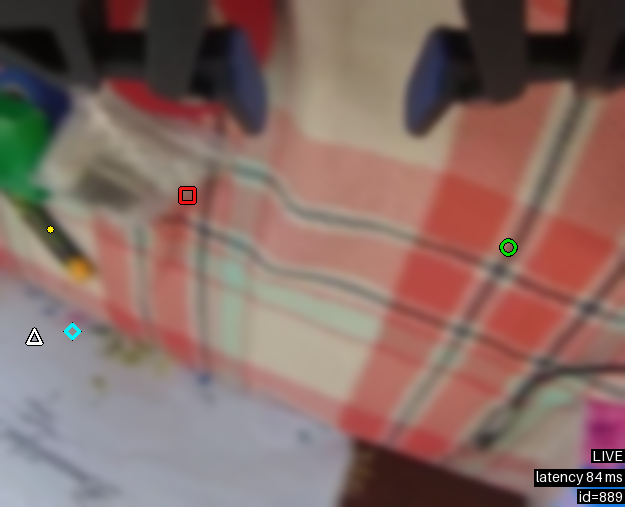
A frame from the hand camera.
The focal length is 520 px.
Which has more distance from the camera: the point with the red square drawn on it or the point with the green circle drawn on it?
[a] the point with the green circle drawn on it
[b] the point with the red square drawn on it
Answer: b
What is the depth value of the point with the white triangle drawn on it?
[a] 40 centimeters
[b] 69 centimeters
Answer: a
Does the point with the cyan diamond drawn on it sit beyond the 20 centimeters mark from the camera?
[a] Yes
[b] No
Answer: a
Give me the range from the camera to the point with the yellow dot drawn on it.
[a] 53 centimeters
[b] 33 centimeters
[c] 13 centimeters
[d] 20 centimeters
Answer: b
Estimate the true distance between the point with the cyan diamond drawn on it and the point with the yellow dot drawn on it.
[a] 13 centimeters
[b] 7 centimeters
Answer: a
